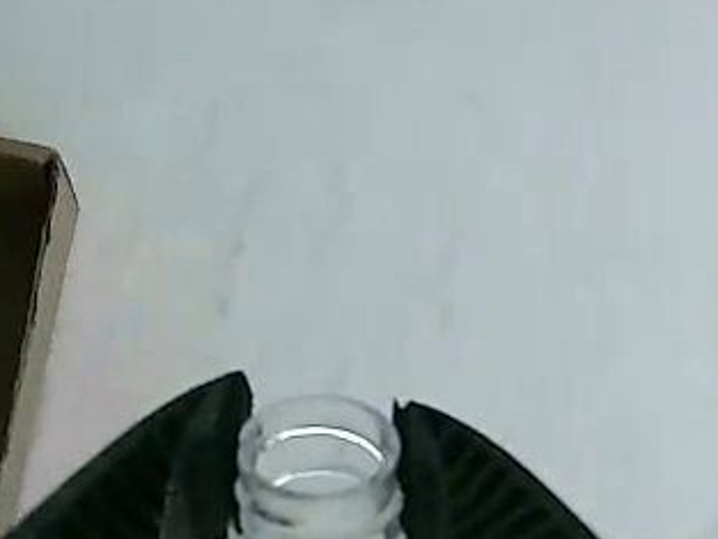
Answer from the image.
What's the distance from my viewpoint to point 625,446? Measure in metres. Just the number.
0.332

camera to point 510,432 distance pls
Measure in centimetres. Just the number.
32.8

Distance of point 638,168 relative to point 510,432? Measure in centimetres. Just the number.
10.5

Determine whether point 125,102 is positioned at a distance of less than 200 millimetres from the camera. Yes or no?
no

